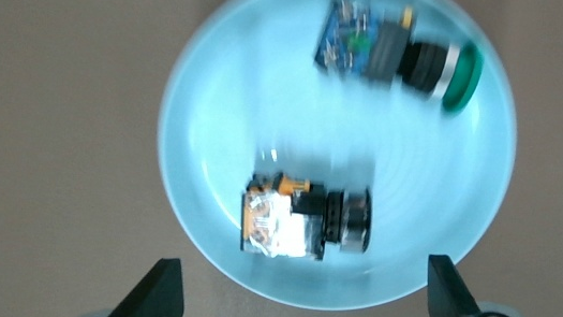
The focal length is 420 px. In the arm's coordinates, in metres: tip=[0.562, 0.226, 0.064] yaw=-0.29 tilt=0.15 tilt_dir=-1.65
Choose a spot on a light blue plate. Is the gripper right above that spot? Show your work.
Light blue plate: pixel (202, 126)
Spot straight below the gripper: (310, 206)
Offset right in the image ≈ -0.058 m
Offset up in the image ≈ 0.038 m
Image right, in the arm's axes = (cos(yaw), sin(yaw)) = (cos(-0.29), sin(-0.29)) = (0.958, -0.286)
Image up, in the arm's axes = (-sin(yaw), cos(yaw)) = (0.286, 0.958)
Move = offset right * image right + offset up * image up = -0.058 * (0.958, -0.286) + 0.038 * (0.286, 0.958) = (-0.045, 0.053) m
Goal = tip + move = (0.562, 0.226) + (-0.045, 0.053) = (0.517, 0.279) m
Distance to move = sqrt((-0.045)^2 + 0.053^2) = 0.070 m
Lined up (within 0.02 m)? 0.070 >= 0.02, so no
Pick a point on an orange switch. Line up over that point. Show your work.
Orange switch: pixel (306, 220)
Spot straight below the gripper: (310, 206)
Offset right in the image ≈ -0.002 m
Offset up in the image ≈ -0.007 m
Image right, in the arm's axes = (cos(yaw), sin(yaw)) = (cos(-0.29), sin(-0.29)) = (0.958, -0.286)
Image up, in the arm's axes = (-sin(yaw), cos(yaw)) = (0.286, 0.958)
Move = offset right * image right + offset up * image up = -0.002 * (0.958, -0.286) + (-0.007) * (0.286, 0.958) = (-0.004, -0.006) m
Goal = tip + move = (0.562, 0.226) + (-0.004, -0.006) = (0.558, 0.220) m
Distance to move = sqrt((-0.004)^2 + (-0.006)^2) = 0.007 m
Lined up already (within 0.02 m)? 0.007 < 0.02, so yes
